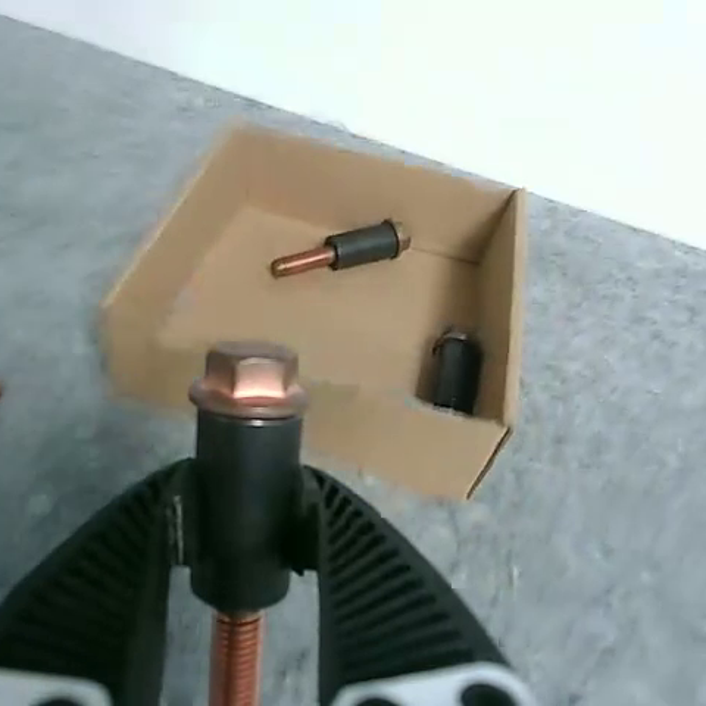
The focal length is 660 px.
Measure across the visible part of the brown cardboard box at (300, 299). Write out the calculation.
Physical size ≈ 14.9 cm
Edge pixels: (136, 259), (517, 353)
Apparent size = √((517 − 136)² + (353 − 259)²) = 392 px
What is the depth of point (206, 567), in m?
0.12
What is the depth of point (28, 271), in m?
0.32
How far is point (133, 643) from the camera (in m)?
0.08
